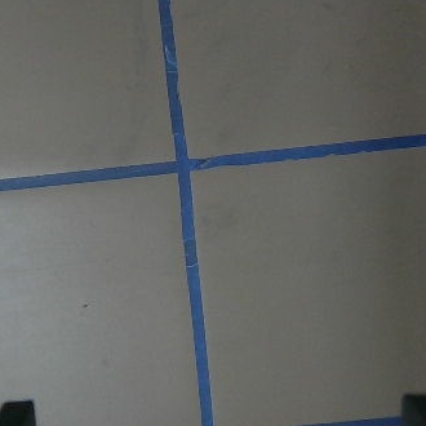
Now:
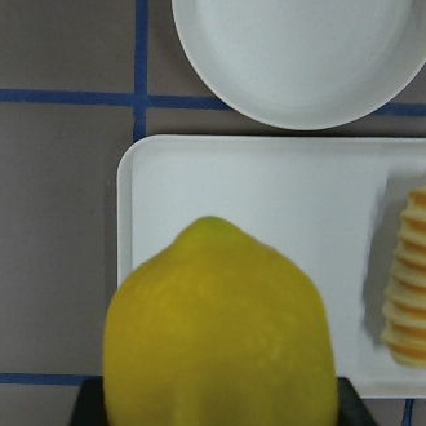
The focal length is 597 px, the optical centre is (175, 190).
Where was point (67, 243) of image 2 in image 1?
[414, 282]
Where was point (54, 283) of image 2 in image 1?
[404, 323]
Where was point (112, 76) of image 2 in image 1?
out of view
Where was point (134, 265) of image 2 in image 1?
out of view
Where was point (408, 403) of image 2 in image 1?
out of view
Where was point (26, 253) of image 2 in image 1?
[374, 297]
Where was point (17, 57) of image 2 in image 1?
[354, 112]
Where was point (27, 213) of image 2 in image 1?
[373, 258]
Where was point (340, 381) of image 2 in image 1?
on the gripper
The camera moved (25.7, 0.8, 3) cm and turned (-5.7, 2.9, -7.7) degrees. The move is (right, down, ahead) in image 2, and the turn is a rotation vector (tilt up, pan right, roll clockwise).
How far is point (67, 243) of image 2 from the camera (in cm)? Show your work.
Same point in image 1: (414, 282)
Lens distortion: small
Without the rotation = (414, 282) rotated by (5.7, -2.9, 7.7) degrees = (367, 249)
Parallax in x = 367 - 67 = 300 px
Pixels from centre = 367 - 175 = 192 px
Depth = (focal length × move right - pixels from centre × move ahead) / parallax = (597 × 25.7 - 192 × 3) / 300 = (15342.9 - 576) / 300 = 14766.9 / 300 = 49.2 cm
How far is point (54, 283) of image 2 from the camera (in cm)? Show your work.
Same point in image 1: (404, 323)
Lens distortion: small
Without the rotation = (404, 323) rotated by (5.7, -2.9, 7.7) degrees = (351, 287)
Parallax in x = 351 - 54 = 297 px
Pixels from centre = 351 - 175 = 176 px
Depth = (focal length × move right - pixels from centre × move ahead) / parallax = (597 × 25.7 - 176 × 3) / 297 = (15342.9 - 528) / 297 = 14814.9 / 297 = 49.9 cm
